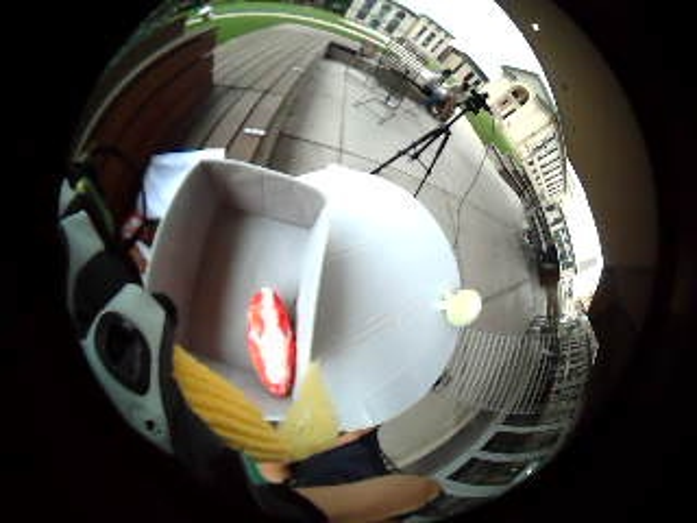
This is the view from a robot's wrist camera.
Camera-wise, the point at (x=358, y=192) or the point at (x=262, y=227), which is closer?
the point at (x=262, y=227)
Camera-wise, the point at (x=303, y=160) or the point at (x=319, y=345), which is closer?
the point at (x=319, y=345)
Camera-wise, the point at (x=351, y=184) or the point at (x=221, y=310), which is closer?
the point at (x=221, y=310)
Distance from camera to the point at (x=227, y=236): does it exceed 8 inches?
yes
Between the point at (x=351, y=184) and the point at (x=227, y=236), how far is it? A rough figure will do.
approximately 13 inches
